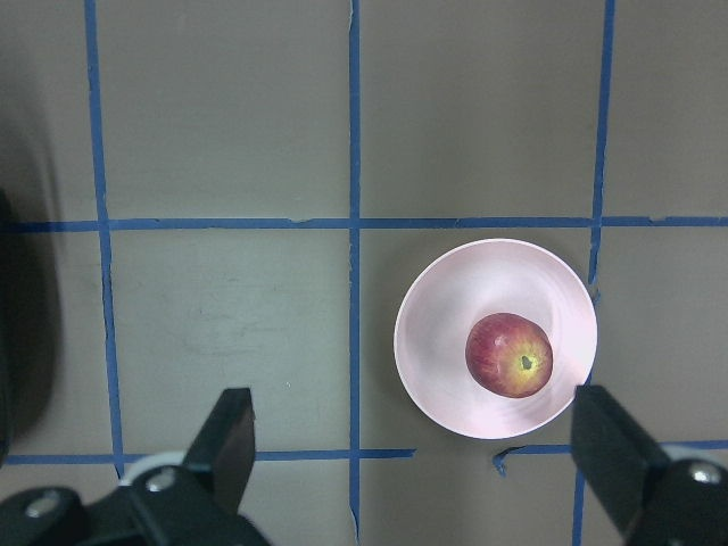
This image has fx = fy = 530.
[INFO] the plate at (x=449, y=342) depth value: 20.8 inches
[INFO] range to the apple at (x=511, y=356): 18.3 inches
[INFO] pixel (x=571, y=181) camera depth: 20.4 inches
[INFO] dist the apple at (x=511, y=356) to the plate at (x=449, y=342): 3.1 inches
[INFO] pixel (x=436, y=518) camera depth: 22.1 inches
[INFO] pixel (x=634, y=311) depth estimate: 21.2 inches
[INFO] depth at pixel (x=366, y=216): 20.2 inches
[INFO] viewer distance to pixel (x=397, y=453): 21.6 inches
